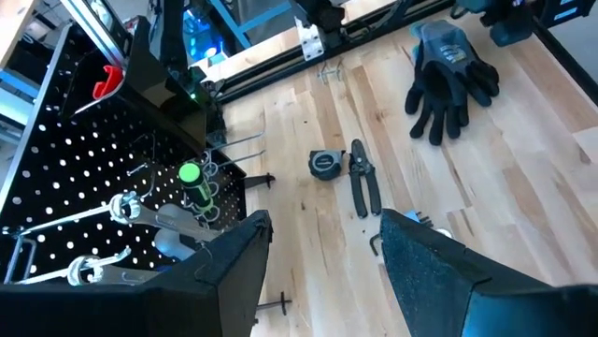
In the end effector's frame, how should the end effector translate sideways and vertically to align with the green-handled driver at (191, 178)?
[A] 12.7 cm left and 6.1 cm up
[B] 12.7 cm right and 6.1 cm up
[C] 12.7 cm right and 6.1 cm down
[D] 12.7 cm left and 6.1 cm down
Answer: [D]
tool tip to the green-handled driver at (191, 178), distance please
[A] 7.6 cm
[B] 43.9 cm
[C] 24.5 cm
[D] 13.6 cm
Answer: [C]
